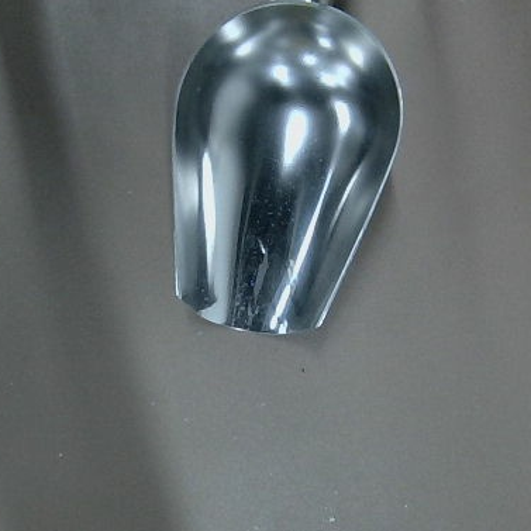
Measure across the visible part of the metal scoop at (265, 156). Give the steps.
Real size ~ 10.0 cm
Opposite edges: (173, 156), (395, 156)
Size in the image = 395 - 173 = 222 px
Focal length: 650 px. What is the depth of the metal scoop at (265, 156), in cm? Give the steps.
Distance from the camera = focal length * real size / size in the image = 650 * 10.0 / 222 = 29.3 cm
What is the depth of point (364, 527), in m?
0.334
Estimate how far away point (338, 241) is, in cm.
30.2
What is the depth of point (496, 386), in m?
0.326
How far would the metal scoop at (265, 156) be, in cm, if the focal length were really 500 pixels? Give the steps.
Distance from the camera = focal length * real size / size in the image = 500 * 10.0 / 222 = 22.5 cm
